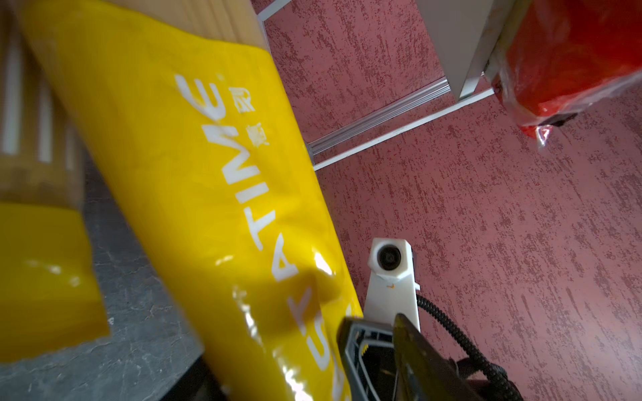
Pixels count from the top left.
Is point (x=494, y=307) or is point (x=212, y=72) the farther one from the camera?

point (x=494, y=307)

Quick one: depth of the yellow PASTATIME pack at pixel (x=208, y=194)? [centimetres]

6.6

Tell me which of point (x=573, y=114) and point (x=509, y=365) is more distant from the lens.

point (x=509, y=365)

From where this photo was taken, how far away is point (x=357, y=92)? [centimetres]

66.8

I want the one farther from the camera, point (x=369, y=195) or point (x=163, y=34).

point (x=369, y=195)

Next, the distance between point (x=212, y=72) and the yellow PASTATIME pack at pixel (x=208, y=194). [centimetres]

4.7

How far is it from point (x=509, y=365) over to point (x=494, y=307)? [centimetres]

12.1

Measure point (x=369, y=195) to point (x=357, y=92), straight line. [centimetres]

30.7

